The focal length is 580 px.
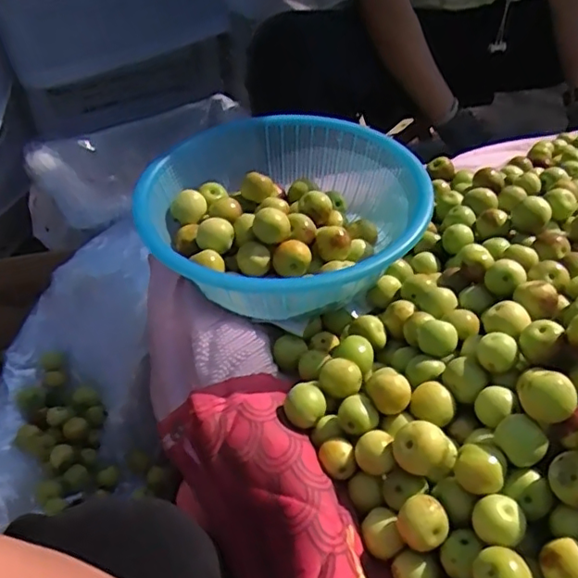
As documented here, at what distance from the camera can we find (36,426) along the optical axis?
85.9 centimetres

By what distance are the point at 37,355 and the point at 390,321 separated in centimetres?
62.9

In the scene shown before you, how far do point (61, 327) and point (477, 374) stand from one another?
0.694m

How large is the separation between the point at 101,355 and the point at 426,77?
0.665m

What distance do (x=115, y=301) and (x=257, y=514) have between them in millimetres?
529

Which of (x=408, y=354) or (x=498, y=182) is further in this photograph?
(x=498, y=182)

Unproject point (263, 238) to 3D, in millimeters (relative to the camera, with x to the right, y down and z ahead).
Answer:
(-23, -46, 535)

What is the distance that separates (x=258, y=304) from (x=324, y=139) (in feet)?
0.774

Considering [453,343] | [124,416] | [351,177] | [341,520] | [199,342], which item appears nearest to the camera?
[341,520]

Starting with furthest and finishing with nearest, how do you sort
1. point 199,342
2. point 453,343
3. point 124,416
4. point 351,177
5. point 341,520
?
point 124,416, point 351,177, point 199,342, point 453,343, point 341,520

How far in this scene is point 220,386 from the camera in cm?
48.0

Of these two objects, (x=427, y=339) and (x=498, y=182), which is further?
(x=498, y=182)

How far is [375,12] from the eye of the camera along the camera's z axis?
87.5cm

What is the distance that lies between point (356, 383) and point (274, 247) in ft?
0.486

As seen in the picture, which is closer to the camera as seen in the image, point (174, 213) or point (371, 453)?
point (371, 453)

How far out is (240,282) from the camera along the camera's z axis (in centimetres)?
45.9

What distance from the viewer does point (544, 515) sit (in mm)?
385

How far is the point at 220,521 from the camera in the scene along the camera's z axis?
433 mm

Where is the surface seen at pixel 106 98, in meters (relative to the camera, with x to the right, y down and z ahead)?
(-0.366, -0.383, 1.175)

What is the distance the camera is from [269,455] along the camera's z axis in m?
0.428

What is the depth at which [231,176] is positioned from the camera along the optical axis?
2.182ft

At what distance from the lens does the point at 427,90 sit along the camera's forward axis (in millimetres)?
937

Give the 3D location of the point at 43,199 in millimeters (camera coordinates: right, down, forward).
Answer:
(-445, -162, 1061)
